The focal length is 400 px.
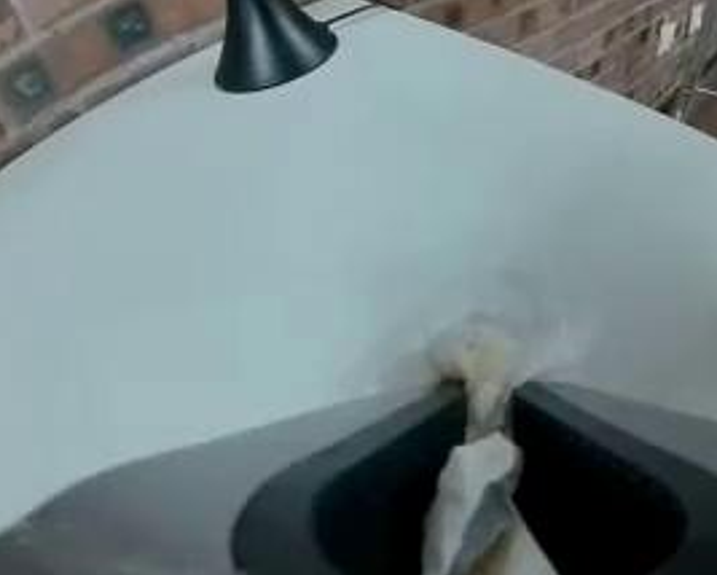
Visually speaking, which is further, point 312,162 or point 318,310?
point 312,162

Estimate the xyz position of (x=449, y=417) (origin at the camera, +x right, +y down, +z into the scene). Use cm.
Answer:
(2.2, 3.4, 10.4)

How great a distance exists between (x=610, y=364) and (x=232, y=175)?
7.69 inches

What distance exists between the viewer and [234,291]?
0.561 ft

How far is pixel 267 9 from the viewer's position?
24.1 cm

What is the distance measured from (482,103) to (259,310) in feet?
0.502

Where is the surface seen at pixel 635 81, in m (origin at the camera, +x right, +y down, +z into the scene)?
(0.709, -0.517, 0.796)

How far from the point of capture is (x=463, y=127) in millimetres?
189

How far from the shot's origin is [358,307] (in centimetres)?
15.1

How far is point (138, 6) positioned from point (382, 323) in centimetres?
34.5

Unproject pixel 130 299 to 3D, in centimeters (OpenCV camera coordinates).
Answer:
(-10.2, 0.9, 18.5)

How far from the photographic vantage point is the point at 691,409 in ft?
0.313

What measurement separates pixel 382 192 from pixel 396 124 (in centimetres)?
5.0

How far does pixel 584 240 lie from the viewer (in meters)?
0.137

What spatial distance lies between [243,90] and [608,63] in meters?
0.827

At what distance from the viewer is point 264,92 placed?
10.25 inches

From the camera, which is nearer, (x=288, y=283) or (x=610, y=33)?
(x=288, y=283)

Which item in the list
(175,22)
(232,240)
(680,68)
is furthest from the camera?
(680,68)

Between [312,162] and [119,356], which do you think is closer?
[119,356]

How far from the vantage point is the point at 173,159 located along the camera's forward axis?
0.239 meters

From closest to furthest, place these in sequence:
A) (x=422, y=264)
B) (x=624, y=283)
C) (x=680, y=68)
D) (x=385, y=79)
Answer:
(x=624, y=283) < (x=422, y=264) < (x=385, y=79) < (x=680, y=68)

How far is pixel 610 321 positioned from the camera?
0.391 ft

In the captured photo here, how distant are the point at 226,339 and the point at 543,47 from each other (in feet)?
2.212
